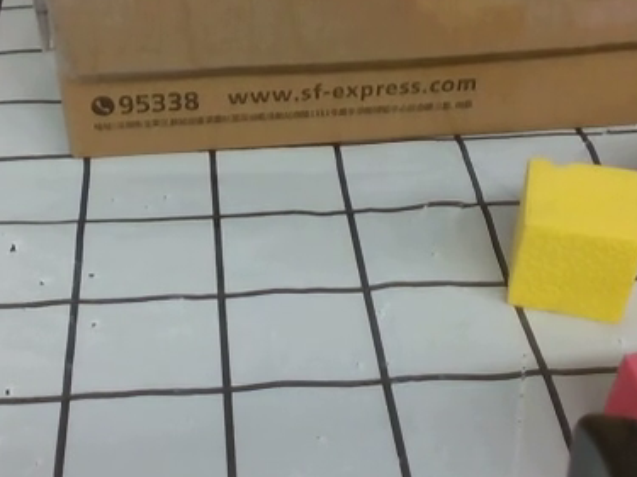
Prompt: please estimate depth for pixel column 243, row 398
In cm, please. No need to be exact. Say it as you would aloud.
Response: Thirty-two centimetres.

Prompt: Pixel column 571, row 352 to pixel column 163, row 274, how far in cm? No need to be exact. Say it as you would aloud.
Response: Fourteen centimetres.

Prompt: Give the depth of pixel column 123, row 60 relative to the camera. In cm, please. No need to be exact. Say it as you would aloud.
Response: Thirty-eight centimetres.

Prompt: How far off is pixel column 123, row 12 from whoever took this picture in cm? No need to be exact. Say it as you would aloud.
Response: Thirty-six centimetres.

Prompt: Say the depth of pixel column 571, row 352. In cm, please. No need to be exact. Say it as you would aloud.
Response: Thirty-four centimetres.

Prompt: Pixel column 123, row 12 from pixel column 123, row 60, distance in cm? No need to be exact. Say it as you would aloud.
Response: Two centimetres.

